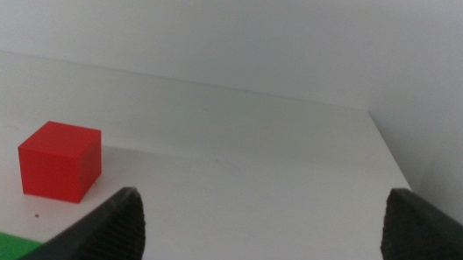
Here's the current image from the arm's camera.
The red cube at (59, 152), left or right of the fingertips, and how much? Tell me briefly.
Answer:
Probably 16.8 cm to the left.
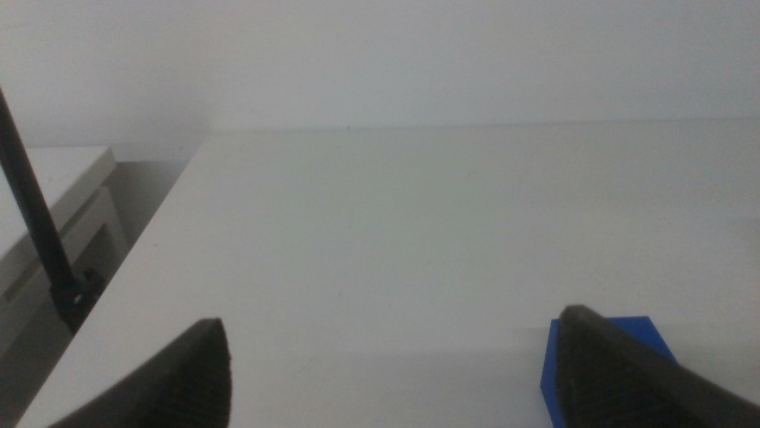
The dark rod at (36, 200), left or right of the fingertips, and how much? Tell me briefly.
Answer:
Probably 26.2 cm to the left.
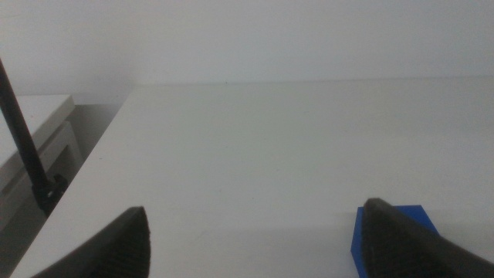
The dark rod at (11, 110), left or right of the fingertips, and how much? Tell me briefly.
Answer:
Probably 27.1 cm to the left.
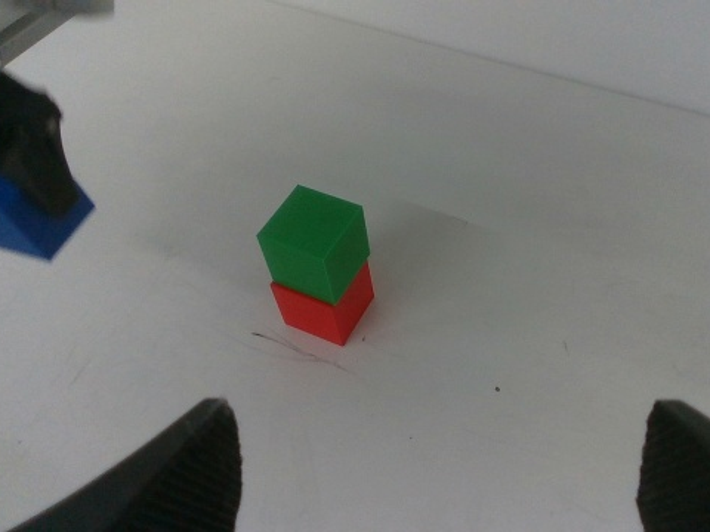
The green cube at (312, 235), left or right of the fingertips, and how much? Tell me briefly.
Answer:
Probably 6.6 cm to the left.
